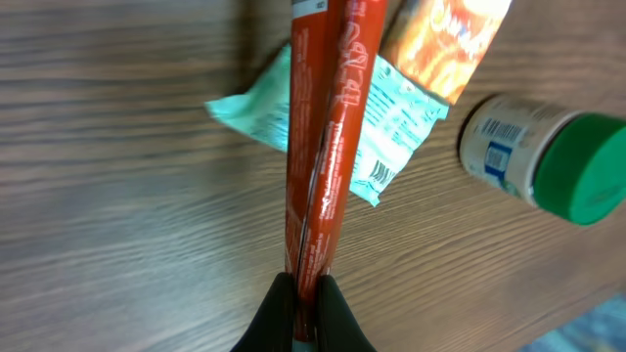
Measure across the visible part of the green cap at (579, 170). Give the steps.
Actual size ≈ 6.4 cm
Edges: (579, 115), (579, 224)
Apparent size = 224 − 115 = 109 px
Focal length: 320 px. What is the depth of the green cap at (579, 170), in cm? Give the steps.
Distance = focal length × actual size / apparent size = 320 × 6.4 / 109 = 18.8 cm
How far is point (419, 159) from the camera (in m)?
0.23
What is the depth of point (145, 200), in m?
0.17
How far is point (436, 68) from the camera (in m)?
0.17
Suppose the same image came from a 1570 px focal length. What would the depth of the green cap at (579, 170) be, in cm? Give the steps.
Distance = focal length × actual size / apparent size = 1570 × 6.4 / 109 = 92.2 cm
